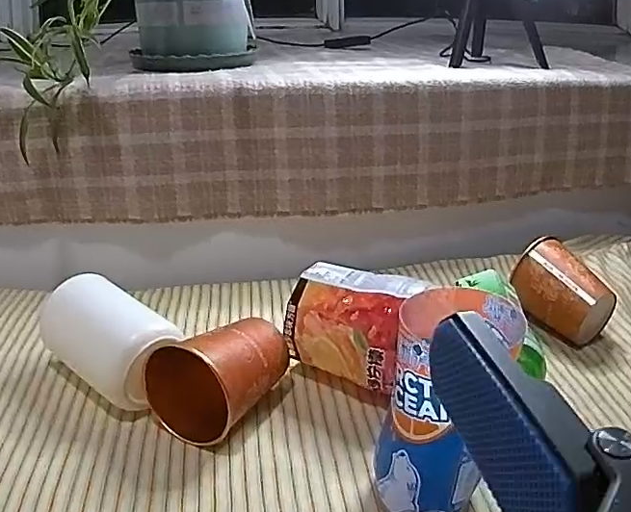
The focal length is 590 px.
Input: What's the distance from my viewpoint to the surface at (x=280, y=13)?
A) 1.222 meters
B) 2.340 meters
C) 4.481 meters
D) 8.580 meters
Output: A)
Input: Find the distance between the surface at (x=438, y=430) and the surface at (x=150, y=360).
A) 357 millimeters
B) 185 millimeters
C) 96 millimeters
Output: B)
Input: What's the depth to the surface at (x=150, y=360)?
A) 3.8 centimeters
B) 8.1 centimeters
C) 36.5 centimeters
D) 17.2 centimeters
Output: C)
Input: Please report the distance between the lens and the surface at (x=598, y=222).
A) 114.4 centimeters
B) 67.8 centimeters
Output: B)
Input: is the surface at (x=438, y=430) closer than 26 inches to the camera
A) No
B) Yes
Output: B)
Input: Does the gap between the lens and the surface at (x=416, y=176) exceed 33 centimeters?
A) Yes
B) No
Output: A)
